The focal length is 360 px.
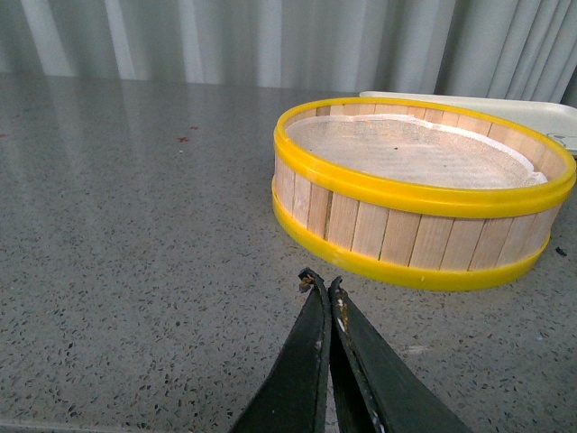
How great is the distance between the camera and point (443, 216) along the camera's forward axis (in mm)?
195

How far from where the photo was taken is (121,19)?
0.665 metres

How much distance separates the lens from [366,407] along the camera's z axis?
0.064 m

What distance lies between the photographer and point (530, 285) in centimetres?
22.9

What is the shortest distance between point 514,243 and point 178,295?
0.654 ft

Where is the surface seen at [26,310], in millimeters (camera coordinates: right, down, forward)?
(-141, 48, 192)

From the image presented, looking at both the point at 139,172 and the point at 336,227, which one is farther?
the point at 139,172

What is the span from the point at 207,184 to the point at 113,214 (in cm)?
8.6

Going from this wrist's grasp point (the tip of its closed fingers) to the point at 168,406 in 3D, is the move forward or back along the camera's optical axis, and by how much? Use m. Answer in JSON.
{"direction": "forward", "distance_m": 0.049}

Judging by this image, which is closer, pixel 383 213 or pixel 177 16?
pixel 383 213

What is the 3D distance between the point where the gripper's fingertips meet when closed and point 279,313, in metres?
0.101

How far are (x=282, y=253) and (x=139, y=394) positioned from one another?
0.122m

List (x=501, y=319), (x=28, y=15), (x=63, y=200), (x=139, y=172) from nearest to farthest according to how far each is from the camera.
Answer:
(x=501, y=319) < (x=63, y=200) < (x=139, y=172) < (x=28, y=15)

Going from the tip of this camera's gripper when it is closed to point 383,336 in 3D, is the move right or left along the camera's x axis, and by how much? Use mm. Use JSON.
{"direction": "right", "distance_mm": 41}

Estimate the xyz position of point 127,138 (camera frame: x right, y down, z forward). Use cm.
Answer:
(-19.4, -10.0, 43.2)

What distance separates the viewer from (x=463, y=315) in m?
0.204

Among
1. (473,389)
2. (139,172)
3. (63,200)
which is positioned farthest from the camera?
(139,172)

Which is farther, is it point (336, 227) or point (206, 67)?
point (206, 67)

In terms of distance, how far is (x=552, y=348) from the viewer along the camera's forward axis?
0.185 meters

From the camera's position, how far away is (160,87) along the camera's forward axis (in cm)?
71.2

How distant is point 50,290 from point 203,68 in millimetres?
616

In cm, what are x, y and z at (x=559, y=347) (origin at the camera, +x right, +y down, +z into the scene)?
(14.2, 6.6, 18.6)

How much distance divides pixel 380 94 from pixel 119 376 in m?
0.658

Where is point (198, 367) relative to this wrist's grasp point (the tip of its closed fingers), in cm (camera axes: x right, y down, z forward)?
(-5.0, 4.7, 6.5)

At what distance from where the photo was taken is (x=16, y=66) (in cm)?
74.0

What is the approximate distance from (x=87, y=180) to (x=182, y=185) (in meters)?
0.088

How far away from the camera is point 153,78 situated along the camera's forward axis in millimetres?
748
